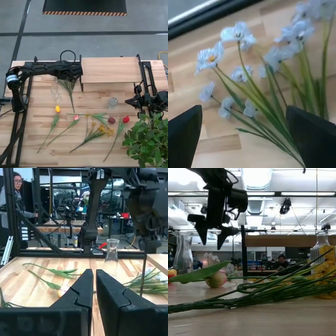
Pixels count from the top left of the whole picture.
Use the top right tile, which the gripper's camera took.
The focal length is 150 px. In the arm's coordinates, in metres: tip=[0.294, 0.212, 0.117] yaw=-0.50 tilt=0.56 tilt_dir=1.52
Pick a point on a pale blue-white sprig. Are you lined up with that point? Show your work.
Pale blue-white sprig: pixel (272, 92)
Going straight down, the gripper lands at: (258, 110)
Error right in the image ≈ 0.020 m
Error up in the image ≈ 0.024 m
Image right, in the arm's axes = (cos(yaw), sin(yaw)) = (cos(-0.50), sin(-0.50)) = (0.878, -0.479)
Image up, in the arm's axes = (-sin(yaw), cos(yaw)) = (0.479, 0.878)
Move = error right · image right + error up · image up = 0.020 · (0.878, -0.479) + 0.024 · (0.479, 0.878) = (0.029, 0.011) m
Target = tip + move = (0.294, 0.212) + (0.029, 0.011) = (0.323, 0.223) m
Length of the move = √(0.029² + 0.011²) = 0.031 m
Lined up (within 0.02 m)? 0.031 ≥ 0.02, so no
